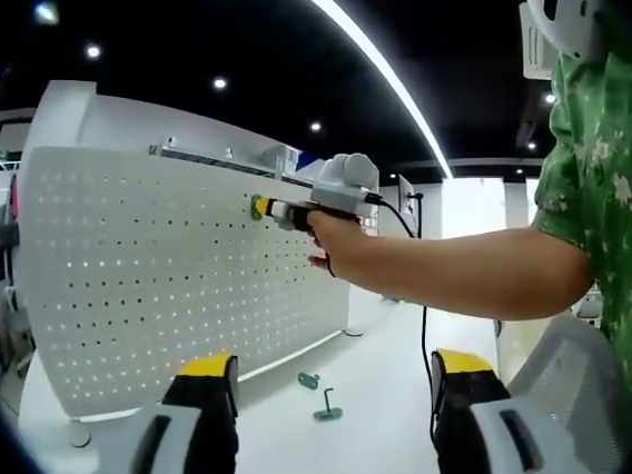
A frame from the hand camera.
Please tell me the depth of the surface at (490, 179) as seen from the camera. The surface at (490, 179) sits about 4.370 metres away.
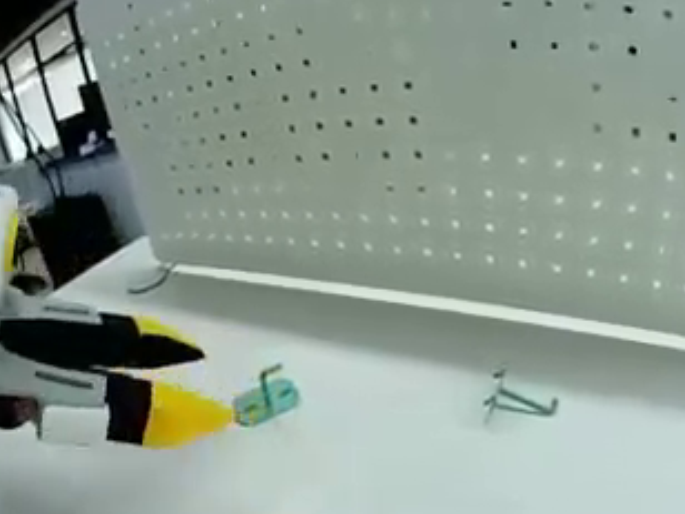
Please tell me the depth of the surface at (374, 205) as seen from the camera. The surface at (374, 205) sits about 0.370 metres away.
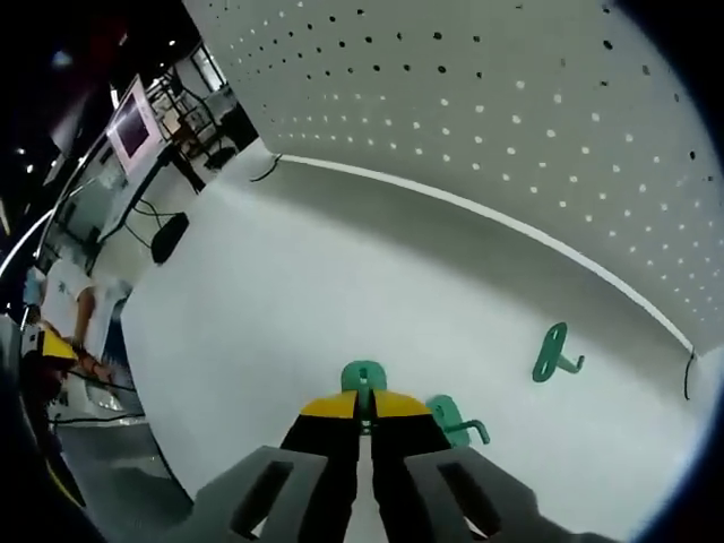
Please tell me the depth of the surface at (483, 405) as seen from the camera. The surface at (483, 405) sits about 0.130 metres away.
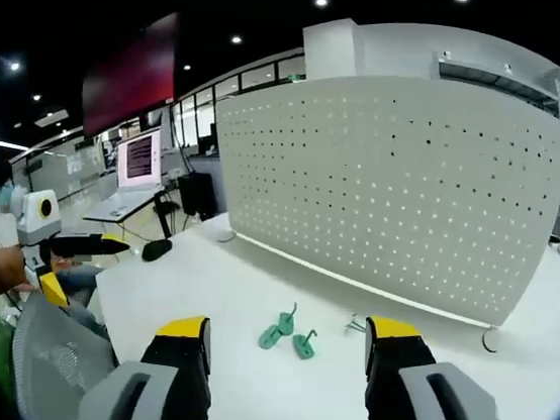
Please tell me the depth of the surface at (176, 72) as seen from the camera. The surface at (176, 72) sits about 0.503 metres away.
